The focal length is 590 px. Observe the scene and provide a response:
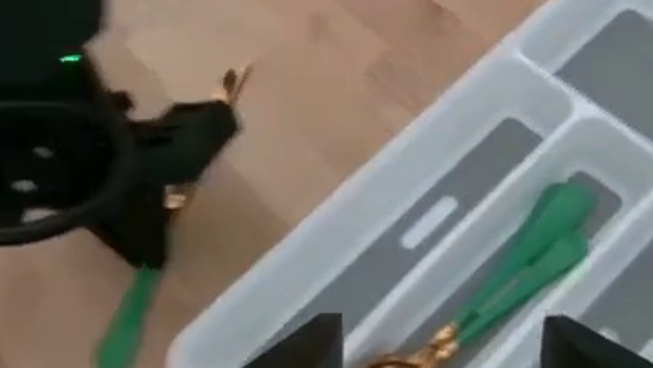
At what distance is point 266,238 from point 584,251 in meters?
0.19

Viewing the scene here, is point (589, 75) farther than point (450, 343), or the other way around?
point (589, 75)

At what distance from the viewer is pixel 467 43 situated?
412mm

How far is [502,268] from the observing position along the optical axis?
323 mm

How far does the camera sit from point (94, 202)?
284 millimetres

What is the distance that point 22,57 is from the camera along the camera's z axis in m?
0.24

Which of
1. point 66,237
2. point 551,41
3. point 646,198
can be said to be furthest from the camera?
point 66,237

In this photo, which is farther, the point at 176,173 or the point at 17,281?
the point at 17,281

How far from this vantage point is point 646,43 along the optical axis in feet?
1.23

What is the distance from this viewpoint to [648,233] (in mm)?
307

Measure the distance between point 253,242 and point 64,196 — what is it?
4.61 inches

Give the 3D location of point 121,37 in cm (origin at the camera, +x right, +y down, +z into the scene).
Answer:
(-15.8, -11.2, 48.9)

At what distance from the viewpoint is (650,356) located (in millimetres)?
282

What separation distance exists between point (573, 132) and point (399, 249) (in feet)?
0.39

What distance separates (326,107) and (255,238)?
104mm

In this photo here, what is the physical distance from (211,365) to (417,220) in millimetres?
143

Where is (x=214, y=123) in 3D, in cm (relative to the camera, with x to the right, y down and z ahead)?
(-5.9, -3.2, 33.2)

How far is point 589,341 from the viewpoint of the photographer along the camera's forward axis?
0.09 metres

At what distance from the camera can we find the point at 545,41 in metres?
0.36

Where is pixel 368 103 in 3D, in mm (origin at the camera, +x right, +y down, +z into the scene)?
(29, -54, 407)

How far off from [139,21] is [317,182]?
216 millimetres

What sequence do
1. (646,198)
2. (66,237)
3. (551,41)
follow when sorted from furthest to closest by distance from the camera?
(66,237) → (551,41) → (646,198)

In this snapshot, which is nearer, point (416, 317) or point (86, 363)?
point (416, 317)
